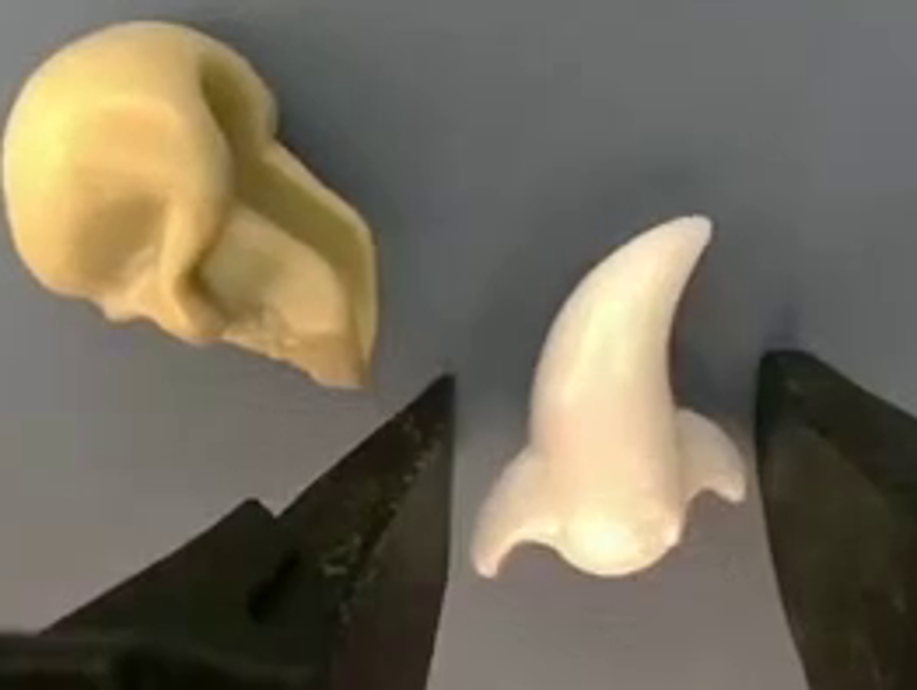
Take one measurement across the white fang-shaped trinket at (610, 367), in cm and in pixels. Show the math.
Real size ~ 2.8 cm
Edges: (610, 253), (610, 576)
Size in the image = 576 - 253 = 323 px
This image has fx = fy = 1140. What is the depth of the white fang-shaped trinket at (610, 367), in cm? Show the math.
Distance = focal length * real size / size in the image = 1140 * 2.8 / 323 = 9.9 cm
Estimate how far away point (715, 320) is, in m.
0.104
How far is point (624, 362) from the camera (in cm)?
9.5
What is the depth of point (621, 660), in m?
0.117
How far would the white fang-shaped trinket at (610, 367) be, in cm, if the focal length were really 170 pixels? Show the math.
Distance = focal length * real size / size in the image = 170 * 2.8 / 323 = 1.5 cm
